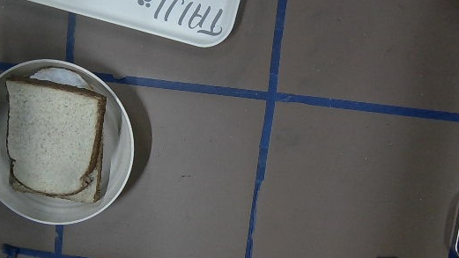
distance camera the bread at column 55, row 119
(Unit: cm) 46.3 cm
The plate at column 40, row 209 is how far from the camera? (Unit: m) 0.508 m
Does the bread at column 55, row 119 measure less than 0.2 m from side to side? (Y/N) Y
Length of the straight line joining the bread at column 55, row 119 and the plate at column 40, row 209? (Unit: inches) 5.0 in
